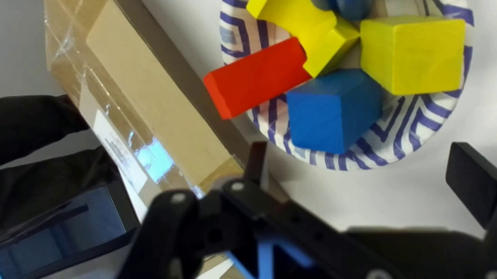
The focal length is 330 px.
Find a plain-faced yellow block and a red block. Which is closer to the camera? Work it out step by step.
Plain-faced yellow block: at (423, 56), depth ≈ 13.2 cm
Red block: at (258, 77), depth ≈ 18.9 cm
Compare the depths: 13.2 < 18.9
Closer to the camera: plain-faced yellow block
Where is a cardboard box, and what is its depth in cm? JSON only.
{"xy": [136, 74], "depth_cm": 23.5}
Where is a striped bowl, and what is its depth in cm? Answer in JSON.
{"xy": [391, 146], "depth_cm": 17.6}
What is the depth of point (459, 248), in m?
0.089
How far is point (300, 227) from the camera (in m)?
0.088
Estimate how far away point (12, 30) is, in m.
1.301
